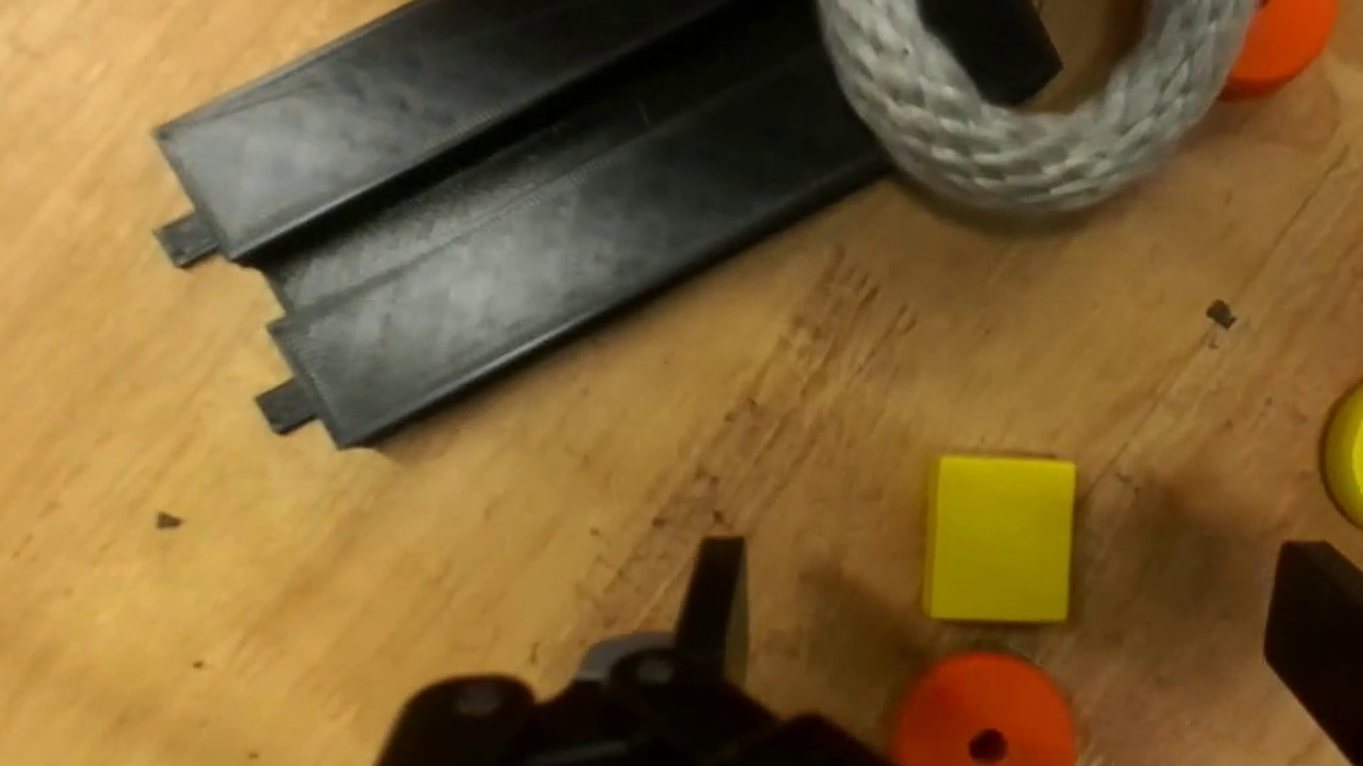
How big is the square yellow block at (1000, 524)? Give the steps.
Actual size ≈ 3.1 cm
Opposite edges: (995, 621), (1004, 459)
Apparent size = √((1004 - 995)² + (621 - 459)²) = 162 px
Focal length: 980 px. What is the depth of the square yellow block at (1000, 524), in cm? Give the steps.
Distance from the camera = focal length × actual size / apparent size = 980 × 3.1 / 162 = 18.8 cm
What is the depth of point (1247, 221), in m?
0.20
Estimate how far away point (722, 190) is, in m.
0.18
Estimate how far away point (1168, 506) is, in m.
0.21
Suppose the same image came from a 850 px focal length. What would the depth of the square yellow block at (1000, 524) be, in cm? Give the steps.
Distance from the camera = focal length × actual size / apparent size = 850 × 3.1 / 162 = 16.3 cm
